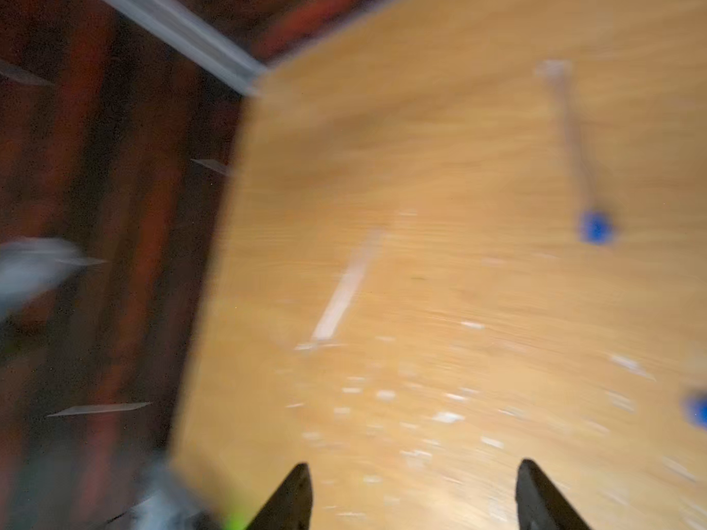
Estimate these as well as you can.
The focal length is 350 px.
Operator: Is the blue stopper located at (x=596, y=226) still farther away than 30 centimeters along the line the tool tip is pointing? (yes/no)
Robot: no
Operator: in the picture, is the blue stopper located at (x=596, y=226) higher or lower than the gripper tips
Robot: higher
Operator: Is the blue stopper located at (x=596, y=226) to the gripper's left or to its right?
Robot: right
